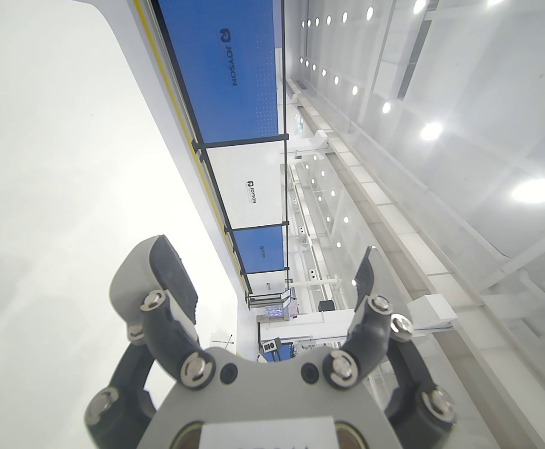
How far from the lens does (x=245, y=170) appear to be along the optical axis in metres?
1.83

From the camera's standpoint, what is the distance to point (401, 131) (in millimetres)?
3234

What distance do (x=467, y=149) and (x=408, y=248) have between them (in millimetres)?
1457

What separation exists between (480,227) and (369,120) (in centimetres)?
279.0

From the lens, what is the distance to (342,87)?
4662 mm

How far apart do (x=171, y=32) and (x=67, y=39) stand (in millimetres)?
1621

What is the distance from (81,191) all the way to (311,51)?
795.7 centimetres

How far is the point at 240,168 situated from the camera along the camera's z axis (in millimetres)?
1818

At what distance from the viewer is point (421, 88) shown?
9.194 ft

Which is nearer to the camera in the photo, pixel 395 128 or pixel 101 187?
pixel 101 187

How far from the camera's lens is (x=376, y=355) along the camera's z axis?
66 mm

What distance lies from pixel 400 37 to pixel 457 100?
1.60 meters

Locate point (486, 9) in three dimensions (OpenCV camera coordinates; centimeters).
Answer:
(234.5, -228.5, 199.0)

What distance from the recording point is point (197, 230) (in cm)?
53.0

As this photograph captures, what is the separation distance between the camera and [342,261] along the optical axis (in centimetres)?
485.7

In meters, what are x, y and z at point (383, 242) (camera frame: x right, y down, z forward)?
(2.262, 0.337, 3.605)

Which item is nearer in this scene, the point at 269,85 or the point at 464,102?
the point at 269,85

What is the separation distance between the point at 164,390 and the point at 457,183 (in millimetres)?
3545

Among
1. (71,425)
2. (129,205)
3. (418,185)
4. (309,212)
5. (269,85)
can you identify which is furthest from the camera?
(309,212)

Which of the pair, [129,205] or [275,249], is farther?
[275,249]

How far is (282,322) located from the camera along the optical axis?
3.73 metres

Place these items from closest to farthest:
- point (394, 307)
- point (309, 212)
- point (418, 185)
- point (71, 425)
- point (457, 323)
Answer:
1. point (394, 307)
2. point (71, 425)
3. point (457, 323)
4. point (418, 185)
5. point (309, 212)

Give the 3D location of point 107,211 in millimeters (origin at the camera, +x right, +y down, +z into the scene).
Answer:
(-195, -18, 235)
